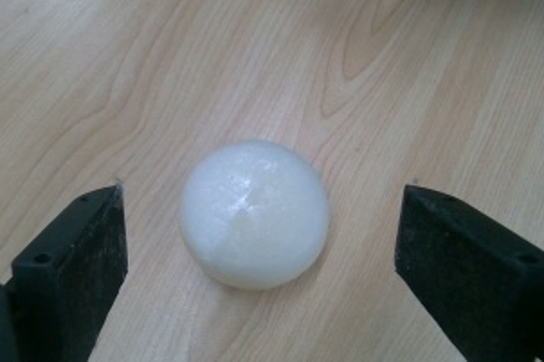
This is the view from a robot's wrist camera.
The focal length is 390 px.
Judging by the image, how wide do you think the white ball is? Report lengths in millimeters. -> Something like 62 millimetres.
